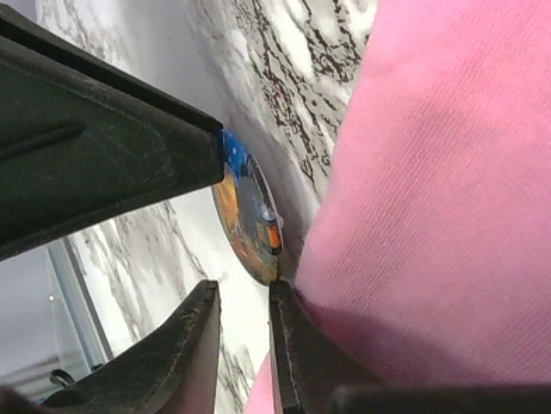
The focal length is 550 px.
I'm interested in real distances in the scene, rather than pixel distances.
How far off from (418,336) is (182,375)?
0.047 m

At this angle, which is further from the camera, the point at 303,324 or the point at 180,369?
the point at 303,324

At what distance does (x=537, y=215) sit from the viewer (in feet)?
0.257

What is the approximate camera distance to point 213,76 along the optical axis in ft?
0.538

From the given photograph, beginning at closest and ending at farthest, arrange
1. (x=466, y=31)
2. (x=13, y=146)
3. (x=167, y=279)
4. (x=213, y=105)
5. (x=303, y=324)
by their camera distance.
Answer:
(x=466, y=31)
(x=303, y=324)
(x=13, y=146)
(x=213, y=105)
(x=167, y=279)

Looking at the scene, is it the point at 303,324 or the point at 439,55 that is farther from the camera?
the point at 303,324

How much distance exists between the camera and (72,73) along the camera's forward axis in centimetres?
13.1

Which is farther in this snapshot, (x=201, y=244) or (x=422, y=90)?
(x=201, y=244)

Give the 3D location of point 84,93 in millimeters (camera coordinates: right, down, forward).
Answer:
(-45, -27, 130)

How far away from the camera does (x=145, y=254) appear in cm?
26.8

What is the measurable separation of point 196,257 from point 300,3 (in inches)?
4.45

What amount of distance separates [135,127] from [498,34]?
0.086 metres

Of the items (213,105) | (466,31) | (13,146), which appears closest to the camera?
(466,31)

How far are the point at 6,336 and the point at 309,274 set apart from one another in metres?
0.648

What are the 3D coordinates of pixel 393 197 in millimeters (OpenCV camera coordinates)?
(22, -2, 103)

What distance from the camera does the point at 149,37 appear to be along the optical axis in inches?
8.06

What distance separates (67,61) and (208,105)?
0.043m

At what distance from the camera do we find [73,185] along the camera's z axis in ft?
0.449

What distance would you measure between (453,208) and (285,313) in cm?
4.2

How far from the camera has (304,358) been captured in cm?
9.0

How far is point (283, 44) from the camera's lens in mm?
129

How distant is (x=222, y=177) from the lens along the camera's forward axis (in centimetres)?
14.3

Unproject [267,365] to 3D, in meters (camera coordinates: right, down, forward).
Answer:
(-0.003, 0.048, 0.167)
